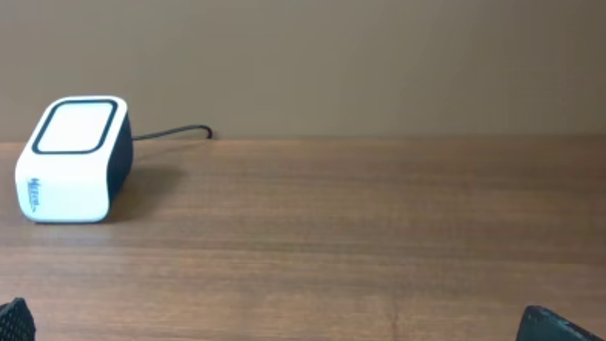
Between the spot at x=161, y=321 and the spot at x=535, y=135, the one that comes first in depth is the spot at x=161, y=321.
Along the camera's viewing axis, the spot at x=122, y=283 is 397 mm out.
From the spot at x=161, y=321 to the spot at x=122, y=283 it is 58 mm.
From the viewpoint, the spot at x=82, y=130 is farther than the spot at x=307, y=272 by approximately 77 mm.
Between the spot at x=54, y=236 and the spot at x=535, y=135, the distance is 568 mm.
